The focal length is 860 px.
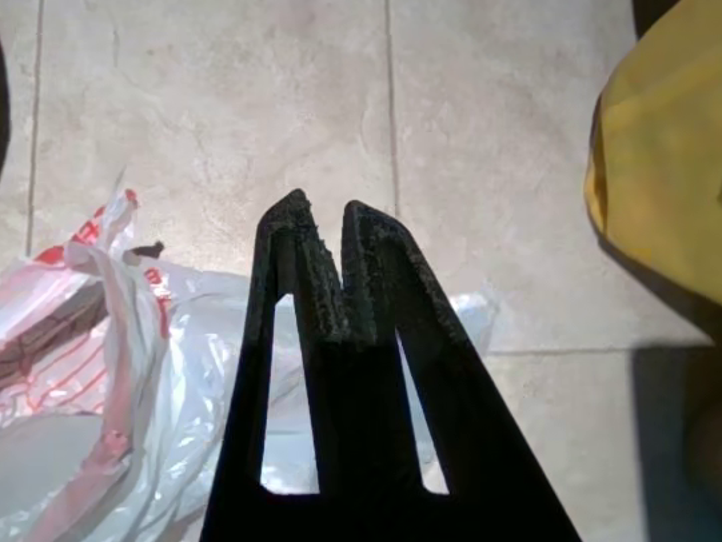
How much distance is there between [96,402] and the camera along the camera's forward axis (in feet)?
2.035

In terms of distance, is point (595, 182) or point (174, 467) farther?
point (595, 182)

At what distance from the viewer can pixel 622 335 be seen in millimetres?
707

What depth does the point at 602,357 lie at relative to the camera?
702 mm

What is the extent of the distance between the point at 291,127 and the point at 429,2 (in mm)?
167

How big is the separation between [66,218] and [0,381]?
0.150 meters

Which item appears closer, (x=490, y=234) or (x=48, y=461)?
(x=48, y=461)

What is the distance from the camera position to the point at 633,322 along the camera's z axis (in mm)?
710

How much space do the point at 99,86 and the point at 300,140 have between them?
18.0 cm

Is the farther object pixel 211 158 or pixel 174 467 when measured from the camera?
pixel 211 158

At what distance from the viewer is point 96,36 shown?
725 millimetres

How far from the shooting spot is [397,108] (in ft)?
2.404

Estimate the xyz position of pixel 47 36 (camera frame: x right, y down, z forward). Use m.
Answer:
(-0.273, -0.204, 0.722)

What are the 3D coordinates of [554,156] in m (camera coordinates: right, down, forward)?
(0.158, -0.095, 0.734)

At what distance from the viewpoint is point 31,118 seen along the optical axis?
706mm

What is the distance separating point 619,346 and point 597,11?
29.1cm

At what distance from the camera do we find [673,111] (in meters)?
0.624

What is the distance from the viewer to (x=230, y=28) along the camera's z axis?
73.7 centimetres

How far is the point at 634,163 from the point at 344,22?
0.268 metres

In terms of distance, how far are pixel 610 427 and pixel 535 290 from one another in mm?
120

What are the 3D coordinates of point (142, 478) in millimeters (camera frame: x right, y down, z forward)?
(-131, 123, 503)
